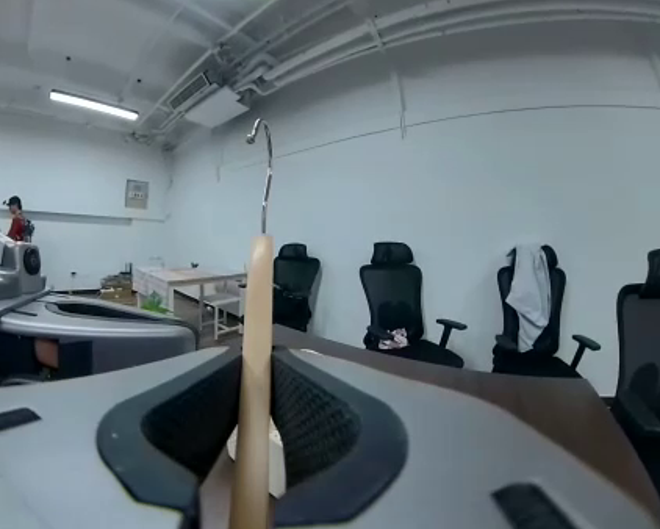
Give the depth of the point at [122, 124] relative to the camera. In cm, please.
258.3 centimetres
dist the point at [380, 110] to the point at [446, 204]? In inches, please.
41.1 inches
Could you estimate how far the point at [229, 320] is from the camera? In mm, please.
3003 millimetres
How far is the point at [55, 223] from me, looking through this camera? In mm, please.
2154 millimetres
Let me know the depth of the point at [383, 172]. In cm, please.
203.6 centimetres
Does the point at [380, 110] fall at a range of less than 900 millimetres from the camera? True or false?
false
